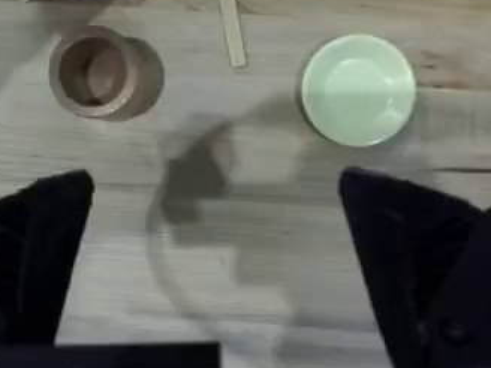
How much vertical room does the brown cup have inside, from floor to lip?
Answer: 5.5 centimeters
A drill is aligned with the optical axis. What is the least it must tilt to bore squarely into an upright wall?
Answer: 86 degrees
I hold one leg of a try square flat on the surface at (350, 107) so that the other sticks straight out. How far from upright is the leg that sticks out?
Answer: 2 degrees
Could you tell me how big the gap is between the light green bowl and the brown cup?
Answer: 10.0 centimeters
